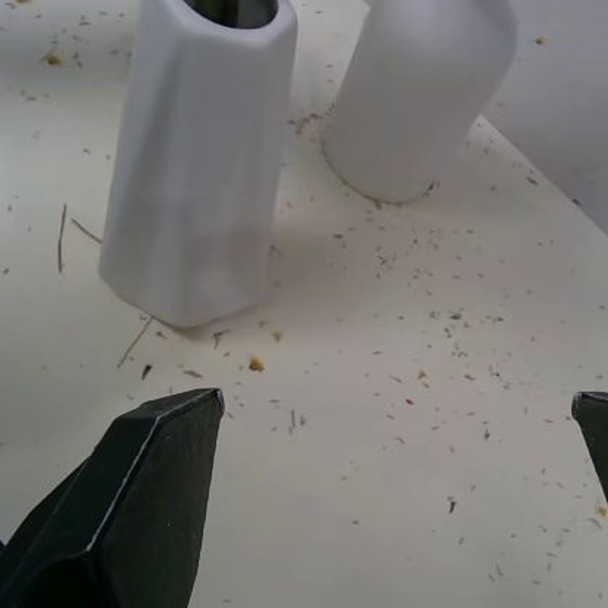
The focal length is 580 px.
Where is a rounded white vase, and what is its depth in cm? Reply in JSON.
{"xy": [414, 88], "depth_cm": 28.6}
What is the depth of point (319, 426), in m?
0.28
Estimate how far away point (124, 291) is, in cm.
25.7
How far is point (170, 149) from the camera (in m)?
0.19
